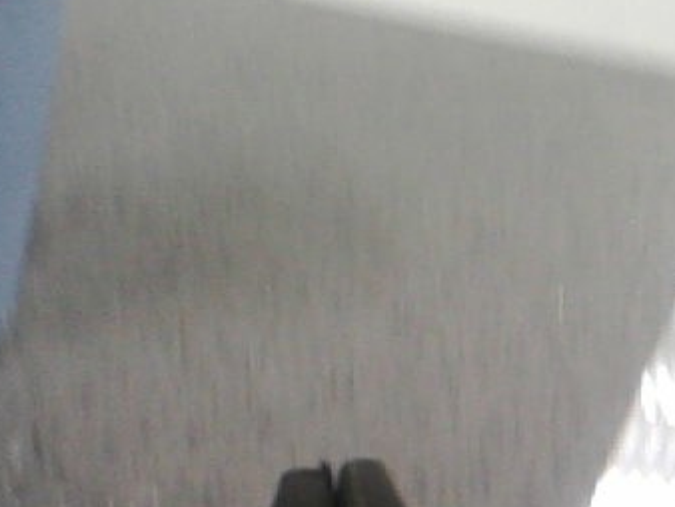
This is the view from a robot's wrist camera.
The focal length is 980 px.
- distance from camera to the spot at <304, 378>: 24.5 cm
- lens-to-spot at <150, 320> distance: 25.0 cm
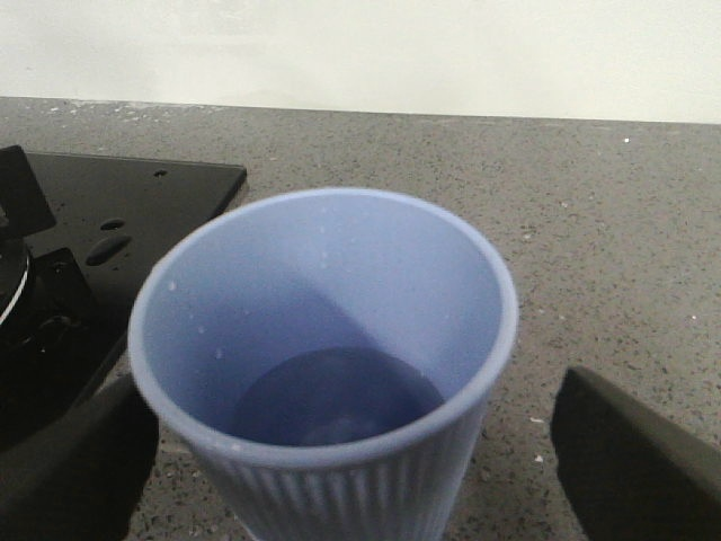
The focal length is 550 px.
- distance from camera to the spot at <607, 513>: 9.2 cm
- lens-to-spot at <97, 354> distance: 24.5 cm
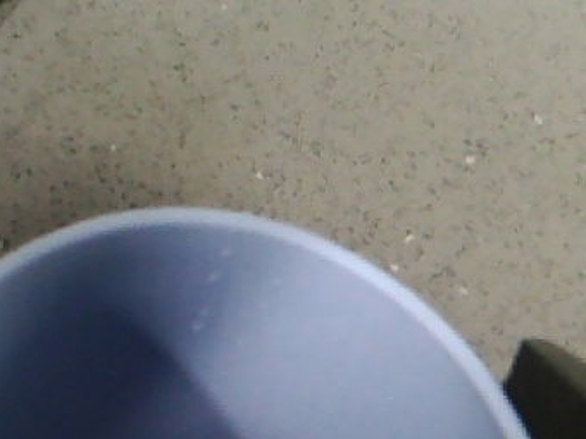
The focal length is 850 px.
- distance from camera to the spot at <226, 80>: 30.4 cm
- lens-to-spot at <180, 377> distance: 13.3 cm
